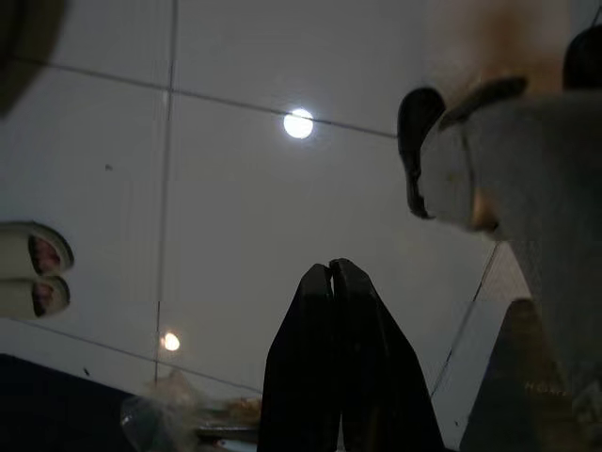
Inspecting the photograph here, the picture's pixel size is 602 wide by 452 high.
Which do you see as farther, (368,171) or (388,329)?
(368,171)

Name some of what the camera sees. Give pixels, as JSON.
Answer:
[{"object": "white floor tiles", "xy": [235, 188]}]

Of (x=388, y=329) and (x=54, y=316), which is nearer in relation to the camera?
(x=388, y=329)

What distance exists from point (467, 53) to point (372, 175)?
22.1 centimetres

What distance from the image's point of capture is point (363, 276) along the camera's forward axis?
88 millimetres

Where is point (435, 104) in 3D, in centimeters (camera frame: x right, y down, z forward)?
(19.6, -17.8, 56.2)

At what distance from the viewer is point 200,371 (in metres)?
0.85

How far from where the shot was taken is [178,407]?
89.0 cm

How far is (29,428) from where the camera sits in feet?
2.90

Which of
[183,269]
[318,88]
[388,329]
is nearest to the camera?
[388,329]

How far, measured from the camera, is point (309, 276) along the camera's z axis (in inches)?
3.49

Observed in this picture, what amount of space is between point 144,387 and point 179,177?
53.1 centimetres

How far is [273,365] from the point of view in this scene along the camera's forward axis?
72mm

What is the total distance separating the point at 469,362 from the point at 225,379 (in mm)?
514

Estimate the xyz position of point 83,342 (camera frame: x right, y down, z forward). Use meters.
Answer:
(-0.508, 0.272, 0.872)

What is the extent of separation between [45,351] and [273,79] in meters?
0.83

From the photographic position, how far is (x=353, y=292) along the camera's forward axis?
82mm

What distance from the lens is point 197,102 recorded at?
0.63 m
